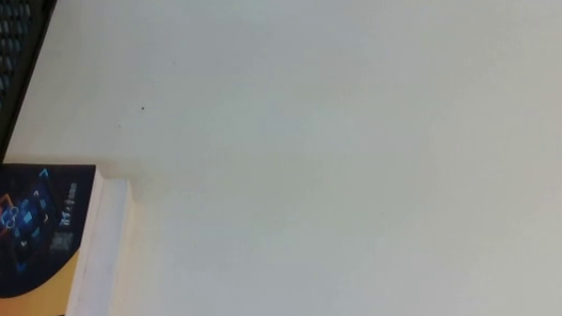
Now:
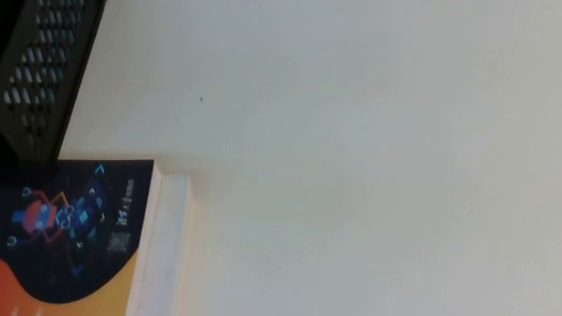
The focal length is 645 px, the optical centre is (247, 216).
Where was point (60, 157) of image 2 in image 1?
[5, 160]
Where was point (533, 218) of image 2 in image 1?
[436, 221]
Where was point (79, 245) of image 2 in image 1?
[23, 243]
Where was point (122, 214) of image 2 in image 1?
[65, 215]
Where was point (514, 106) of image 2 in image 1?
[423, 121]
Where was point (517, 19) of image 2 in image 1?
[429, 43]
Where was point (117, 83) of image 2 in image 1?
[62, 91]
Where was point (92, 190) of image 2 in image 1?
[36, 192]
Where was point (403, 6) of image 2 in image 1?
[329, 28]
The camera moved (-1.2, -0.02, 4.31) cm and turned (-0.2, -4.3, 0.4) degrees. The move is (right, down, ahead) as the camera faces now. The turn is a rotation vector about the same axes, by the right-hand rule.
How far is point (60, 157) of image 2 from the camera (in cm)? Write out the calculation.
Match in image 1: (5, 160)
Lens distortion: small
Without the rotation = (5, 160) rotated by (0.2, 4.3, -0.4) degrees = (58, 161)
Disparity in y = 161 - 157 = 4 px, too small to triangulate
Depth ≈ 51.9 cm
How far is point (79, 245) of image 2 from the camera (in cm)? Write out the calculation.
Match in image 1: (23, 243)
Lens distortion: small
Without the rotation = (23, 243) rotated by (0.2, 4.3, -0.4) degrees = (76, 242)
Disparity in x = 76 - 79 = -3 px, too small to triangulate
Depth ≈ 42.1 cm
